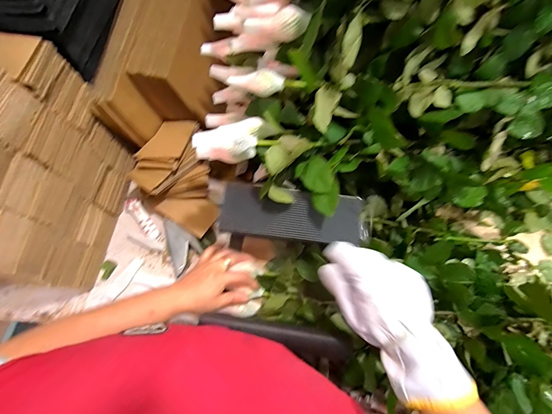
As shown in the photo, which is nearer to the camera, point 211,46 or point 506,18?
point 506,18

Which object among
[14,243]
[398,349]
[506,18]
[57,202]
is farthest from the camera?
[57,202]

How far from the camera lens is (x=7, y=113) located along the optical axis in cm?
37.0

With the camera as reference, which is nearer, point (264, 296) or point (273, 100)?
point (273, 100)

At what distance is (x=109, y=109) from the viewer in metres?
0.501

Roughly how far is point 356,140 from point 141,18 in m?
0.512

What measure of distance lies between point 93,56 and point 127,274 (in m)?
0.432

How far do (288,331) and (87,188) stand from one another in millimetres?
447

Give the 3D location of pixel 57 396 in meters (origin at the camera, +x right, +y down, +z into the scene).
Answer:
(-0.153, 0.132, 0.193)

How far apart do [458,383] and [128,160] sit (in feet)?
2.277

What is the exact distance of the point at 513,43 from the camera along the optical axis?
0.365 metres

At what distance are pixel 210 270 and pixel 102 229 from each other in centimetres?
30.3

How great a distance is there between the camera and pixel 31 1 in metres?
0.389

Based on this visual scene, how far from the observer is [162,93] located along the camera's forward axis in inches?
22.51

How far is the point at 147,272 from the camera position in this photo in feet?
1.936

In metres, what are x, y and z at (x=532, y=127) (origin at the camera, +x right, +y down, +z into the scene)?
(0.348, -0.108, 0.375)

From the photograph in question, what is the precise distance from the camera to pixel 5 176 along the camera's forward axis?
1.212ft

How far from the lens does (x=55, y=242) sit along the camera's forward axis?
46.1 cm

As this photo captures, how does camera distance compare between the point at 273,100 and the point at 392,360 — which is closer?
the point at 392,360

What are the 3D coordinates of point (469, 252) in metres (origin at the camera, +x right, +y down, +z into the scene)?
(0.390, 0.092, 0.556)

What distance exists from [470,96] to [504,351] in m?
0.399

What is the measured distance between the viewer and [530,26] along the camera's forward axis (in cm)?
34.9

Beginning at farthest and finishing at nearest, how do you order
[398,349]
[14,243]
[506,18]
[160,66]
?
[160,66], [14,243], [506,18], [398,349]
